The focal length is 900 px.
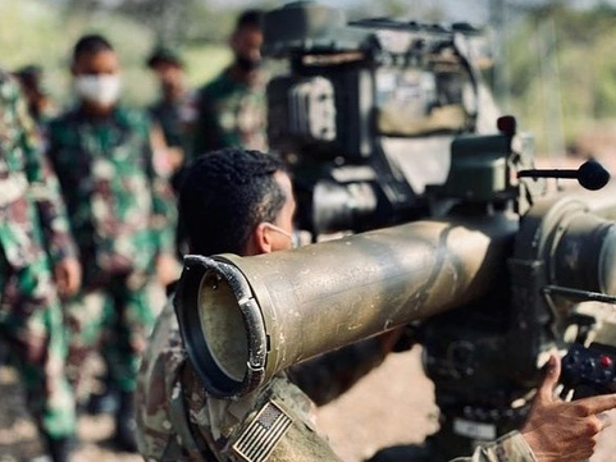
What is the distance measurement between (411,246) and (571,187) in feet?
3.04

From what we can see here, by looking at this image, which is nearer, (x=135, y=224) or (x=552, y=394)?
(x=552, y=394)

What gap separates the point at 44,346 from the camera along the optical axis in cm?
351

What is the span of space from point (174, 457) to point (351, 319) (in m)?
0.65

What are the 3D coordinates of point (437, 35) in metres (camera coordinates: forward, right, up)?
(2.67, 0.39, 0.58)

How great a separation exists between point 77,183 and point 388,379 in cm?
200

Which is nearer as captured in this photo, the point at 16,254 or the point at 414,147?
the point at 414,147

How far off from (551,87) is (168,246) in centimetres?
1790

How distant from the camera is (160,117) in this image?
235 inches

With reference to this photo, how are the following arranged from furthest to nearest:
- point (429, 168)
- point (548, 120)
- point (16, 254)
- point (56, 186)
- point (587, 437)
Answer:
point (548, 120) → point (56, 186) → point (16, 254) → point (429, 168) → point (587, 437)

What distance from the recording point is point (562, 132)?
23.7 m

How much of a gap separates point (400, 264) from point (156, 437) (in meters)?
0.74

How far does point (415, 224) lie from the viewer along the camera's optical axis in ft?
6.58

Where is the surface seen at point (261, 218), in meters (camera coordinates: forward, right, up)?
(1.85, -0.09, 0.03)

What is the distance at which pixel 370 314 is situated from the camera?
1.73 m

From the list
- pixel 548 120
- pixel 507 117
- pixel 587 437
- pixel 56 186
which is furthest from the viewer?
pixel 548 120

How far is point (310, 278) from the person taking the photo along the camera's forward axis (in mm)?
1592

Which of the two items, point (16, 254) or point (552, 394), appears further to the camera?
point (16, 254)

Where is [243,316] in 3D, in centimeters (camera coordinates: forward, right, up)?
(147, -11, -14)

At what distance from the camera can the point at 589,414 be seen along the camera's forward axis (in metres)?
1.72

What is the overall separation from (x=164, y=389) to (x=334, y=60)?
1106 mm

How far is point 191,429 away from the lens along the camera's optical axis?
1942mm

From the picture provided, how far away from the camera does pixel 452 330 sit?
2.32 metres
